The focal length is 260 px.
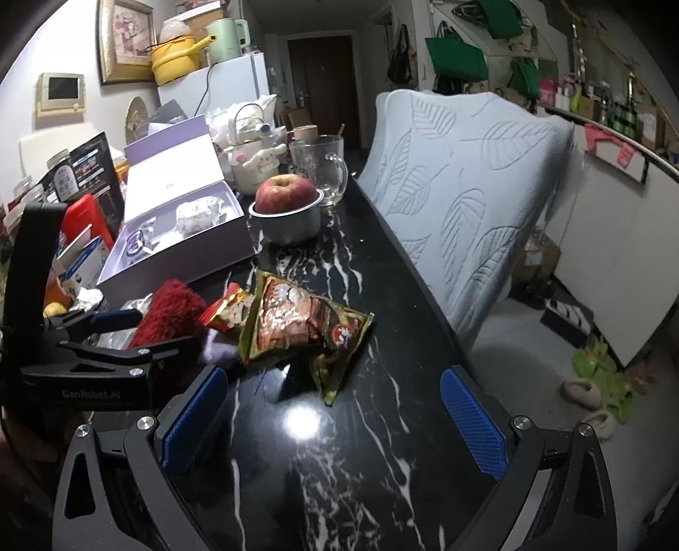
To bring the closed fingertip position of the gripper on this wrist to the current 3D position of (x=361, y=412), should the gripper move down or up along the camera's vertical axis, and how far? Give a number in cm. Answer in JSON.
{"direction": "down", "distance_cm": 4.9}

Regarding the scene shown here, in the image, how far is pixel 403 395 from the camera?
17.4cm

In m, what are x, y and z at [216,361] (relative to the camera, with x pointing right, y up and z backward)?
(-0.090, -0.055, -0.181)

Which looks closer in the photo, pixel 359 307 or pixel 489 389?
pixel 359 307

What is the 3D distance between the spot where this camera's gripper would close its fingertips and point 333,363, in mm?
51

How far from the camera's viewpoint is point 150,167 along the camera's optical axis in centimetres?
44.7

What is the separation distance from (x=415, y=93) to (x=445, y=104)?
85 millimetres

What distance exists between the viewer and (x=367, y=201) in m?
0.421

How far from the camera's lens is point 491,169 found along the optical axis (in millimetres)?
289

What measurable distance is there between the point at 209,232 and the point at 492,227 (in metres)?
0.358

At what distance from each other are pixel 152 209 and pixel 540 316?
161.1cm

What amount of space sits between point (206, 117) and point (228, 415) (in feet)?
3.055

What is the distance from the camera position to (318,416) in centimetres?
16.9

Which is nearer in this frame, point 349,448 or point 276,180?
point 349,448

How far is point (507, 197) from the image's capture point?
26.4 cm

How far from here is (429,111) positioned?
0.409 metres

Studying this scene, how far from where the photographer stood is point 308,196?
295mm

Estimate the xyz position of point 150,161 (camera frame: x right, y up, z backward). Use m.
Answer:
(-0.441, 0.308, -0.458)

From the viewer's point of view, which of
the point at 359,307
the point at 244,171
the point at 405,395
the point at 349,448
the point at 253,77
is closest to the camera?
the point at 349,448

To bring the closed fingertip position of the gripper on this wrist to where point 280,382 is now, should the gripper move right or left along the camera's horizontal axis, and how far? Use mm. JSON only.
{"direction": "left", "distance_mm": 43}

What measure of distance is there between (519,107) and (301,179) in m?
0.368

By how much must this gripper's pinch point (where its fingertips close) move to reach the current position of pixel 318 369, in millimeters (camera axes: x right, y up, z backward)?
(-11, -19, -45)

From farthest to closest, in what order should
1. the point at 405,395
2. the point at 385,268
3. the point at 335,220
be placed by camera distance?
the point at 335,220, the point at 385,268, the point at 405,395

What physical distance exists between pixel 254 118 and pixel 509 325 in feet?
4.285

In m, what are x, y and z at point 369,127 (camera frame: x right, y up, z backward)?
(0.506, 2.316, -3.200)

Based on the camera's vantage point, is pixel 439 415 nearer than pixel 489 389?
Yes

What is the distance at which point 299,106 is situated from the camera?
10.038 feet
